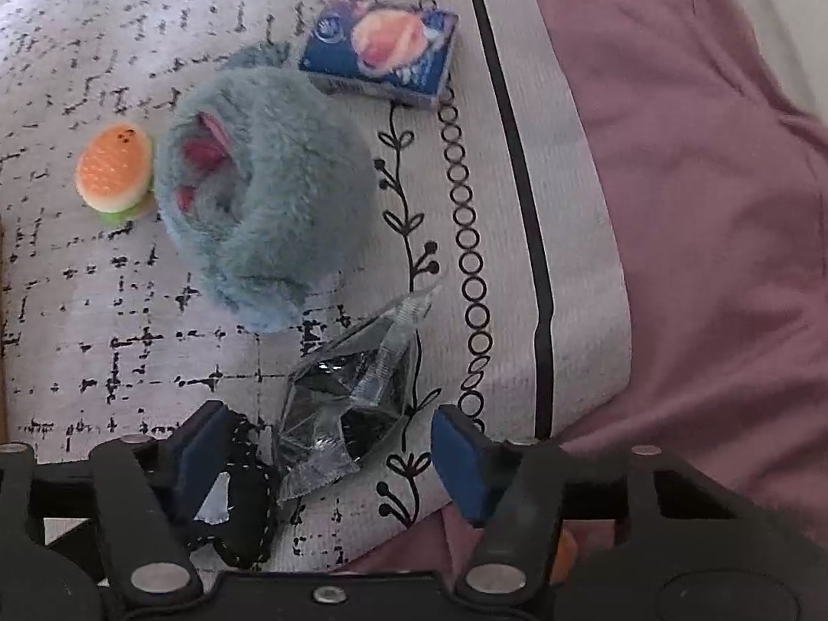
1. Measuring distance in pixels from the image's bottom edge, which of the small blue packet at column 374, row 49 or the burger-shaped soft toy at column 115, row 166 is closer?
The burger-shaped soft toy.
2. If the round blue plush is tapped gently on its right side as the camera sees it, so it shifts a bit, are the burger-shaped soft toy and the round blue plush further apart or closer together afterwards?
Closer together.
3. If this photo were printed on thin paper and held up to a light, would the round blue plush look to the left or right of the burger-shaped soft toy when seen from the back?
Left.
